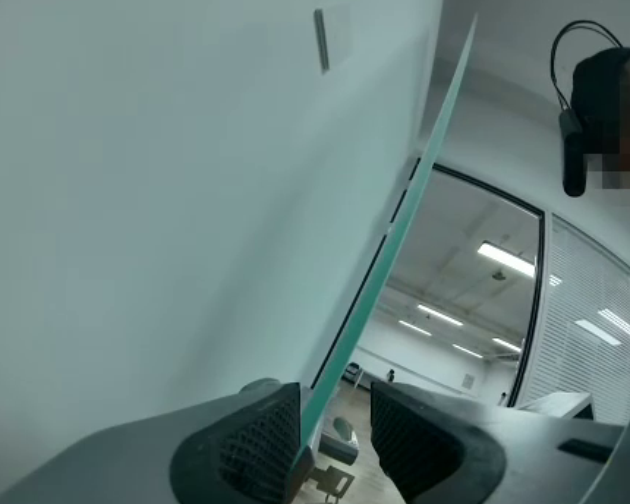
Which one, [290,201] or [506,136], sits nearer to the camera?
[290,201]

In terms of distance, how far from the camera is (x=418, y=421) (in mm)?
53

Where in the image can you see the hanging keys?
(324,469)

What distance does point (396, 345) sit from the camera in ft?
15.61

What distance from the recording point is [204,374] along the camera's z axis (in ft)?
0.85

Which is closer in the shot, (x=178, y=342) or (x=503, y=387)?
(x=178, y=342)

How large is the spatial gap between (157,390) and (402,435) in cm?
25.6

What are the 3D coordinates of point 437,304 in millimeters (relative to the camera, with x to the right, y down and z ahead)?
(3022, 1248, 4877)

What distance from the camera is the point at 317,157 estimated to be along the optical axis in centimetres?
34.3

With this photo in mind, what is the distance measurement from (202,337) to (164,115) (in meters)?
0.23

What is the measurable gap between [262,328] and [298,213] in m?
0.21

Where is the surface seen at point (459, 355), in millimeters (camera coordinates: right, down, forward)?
(3512, 2473, 4368)

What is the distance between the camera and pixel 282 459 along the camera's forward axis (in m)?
0.07

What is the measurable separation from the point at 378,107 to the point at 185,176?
505 millimetres

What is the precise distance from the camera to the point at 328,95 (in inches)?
11.77

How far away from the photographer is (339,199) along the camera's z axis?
48.9cm

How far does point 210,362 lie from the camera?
0.27 m
